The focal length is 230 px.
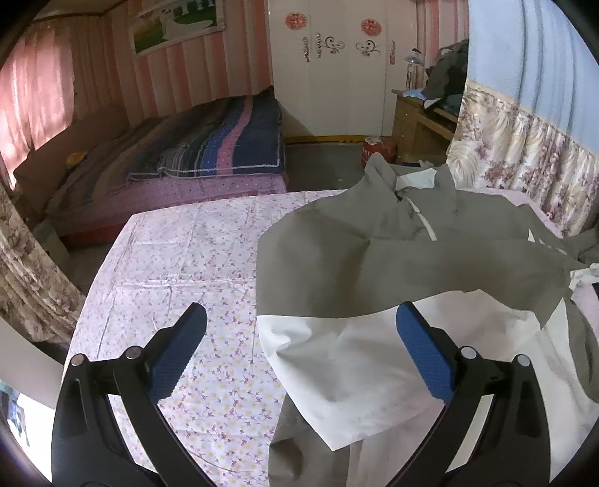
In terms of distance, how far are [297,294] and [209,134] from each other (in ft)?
4.840

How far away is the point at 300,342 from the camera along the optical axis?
0.176 meters

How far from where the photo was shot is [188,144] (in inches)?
47.60

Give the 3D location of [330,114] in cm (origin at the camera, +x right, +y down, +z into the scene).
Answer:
(32.9, -136.8, 224.4)

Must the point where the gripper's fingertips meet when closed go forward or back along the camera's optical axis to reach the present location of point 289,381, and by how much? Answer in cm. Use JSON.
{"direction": "forward", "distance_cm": 2.4}

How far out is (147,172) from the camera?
3.524 ft

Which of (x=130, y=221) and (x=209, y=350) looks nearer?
(x=209, y=350)

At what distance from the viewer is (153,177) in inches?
42.11

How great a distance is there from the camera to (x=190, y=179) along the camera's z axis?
3.638ft

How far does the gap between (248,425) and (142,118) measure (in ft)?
12.094

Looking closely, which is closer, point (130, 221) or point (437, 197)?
point (437, 197)

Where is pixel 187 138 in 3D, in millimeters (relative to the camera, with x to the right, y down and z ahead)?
(-769, -693, 1335)

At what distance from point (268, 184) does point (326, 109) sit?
1.594 metres

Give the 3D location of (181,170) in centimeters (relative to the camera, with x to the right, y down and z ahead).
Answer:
(-62.6, -36.5, 107.1)

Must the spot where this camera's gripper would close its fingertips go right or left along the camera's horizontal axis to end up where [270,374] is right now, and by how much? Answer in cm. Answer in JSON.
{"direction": "left", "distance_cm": 2.9}

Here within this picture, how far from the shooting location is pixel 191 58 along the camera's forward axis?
2.000 metres

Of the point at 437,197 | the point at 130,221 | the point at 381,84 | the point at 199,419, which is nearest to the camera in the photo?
the point at 199,419

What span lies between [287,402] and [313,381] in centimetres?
4.4

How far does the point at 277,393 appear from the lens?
7.22 inches

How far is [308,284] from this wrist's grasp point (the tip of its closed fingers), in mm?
62

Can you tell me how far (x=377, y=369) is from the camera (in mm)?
157

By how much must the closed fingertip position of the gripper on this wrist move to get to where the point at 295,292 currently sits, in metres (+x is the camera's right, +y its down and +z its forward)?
(-0.003, 0.009, 0.059)

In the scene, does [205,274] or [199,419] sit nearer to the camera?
[199,419]

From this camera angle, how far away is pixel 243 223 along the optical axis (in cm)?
35.8

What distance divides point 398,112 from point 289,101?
112.4 centimetres

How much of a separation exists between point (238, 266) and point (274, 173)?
0.898 metres

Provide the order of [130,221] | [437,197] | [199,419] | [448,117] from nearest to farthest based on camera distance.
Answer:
1. [199,419]
2. [437,197]
3. [130,221]
4. [448,117]
